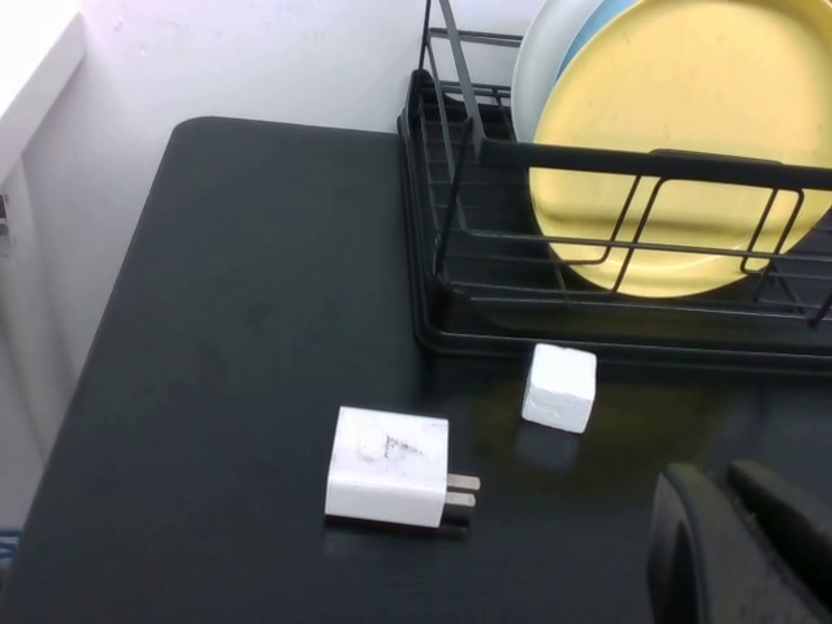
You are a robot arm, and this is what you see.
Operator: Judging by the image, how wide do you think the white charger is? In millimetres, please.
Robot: Approximately 72 millimetres.
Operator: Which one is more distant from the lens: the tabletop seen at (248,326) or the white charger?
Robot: The tabletop.
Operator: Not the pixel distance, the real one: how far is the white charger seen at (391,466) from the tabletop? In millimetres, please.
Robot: Approximately 150 millimetres.
